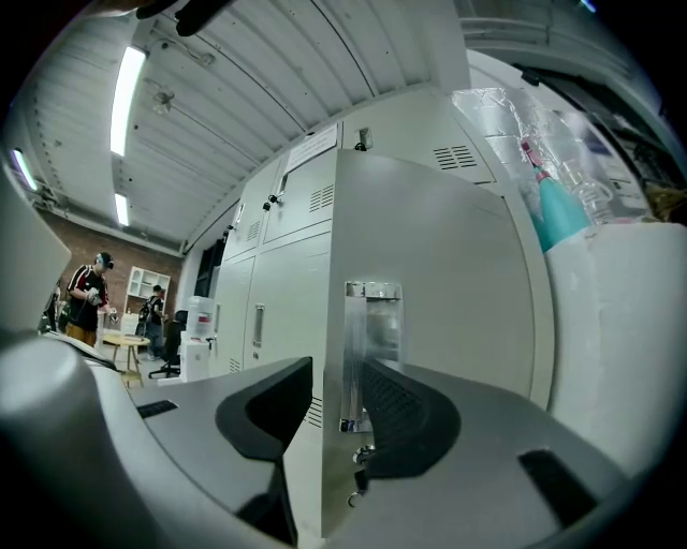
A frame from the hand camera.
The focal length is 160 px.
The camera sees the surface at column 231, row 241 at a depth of two feet.
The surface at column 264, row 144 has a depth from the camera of four feet.
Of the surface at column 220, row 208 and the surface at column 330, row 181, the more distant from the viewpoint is the surface at column 220, row 208.
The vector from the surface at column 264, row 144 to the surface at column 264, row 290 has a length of six feet.
